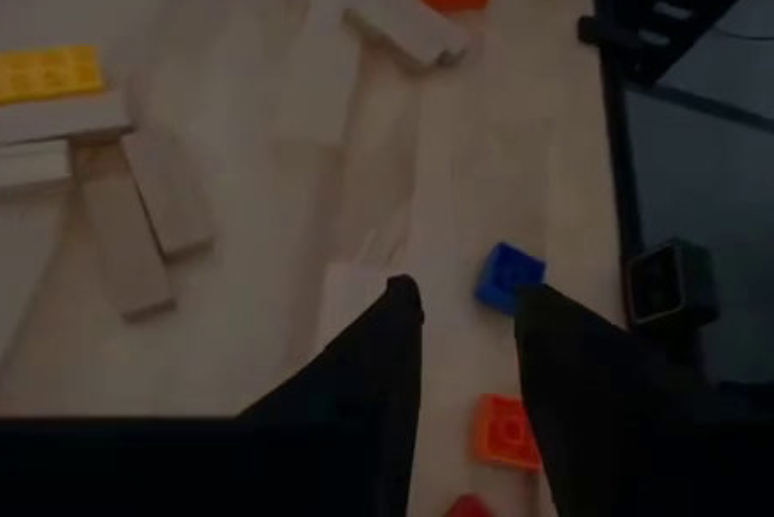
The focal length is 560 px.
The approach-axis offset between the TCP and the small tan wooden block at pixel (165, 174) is 194 mm.
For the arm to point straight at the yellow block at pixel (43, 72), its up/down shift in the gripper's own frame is 24 mm up.
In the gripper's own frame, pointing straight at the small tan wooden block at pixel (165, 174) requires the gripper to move down.
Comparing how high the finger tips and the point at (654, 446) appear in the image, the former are higher.
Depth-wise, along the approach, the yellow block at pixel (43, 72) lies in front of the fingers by 213 mm.
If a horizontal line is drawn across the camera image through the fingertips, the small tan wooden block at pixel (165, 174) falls above it.
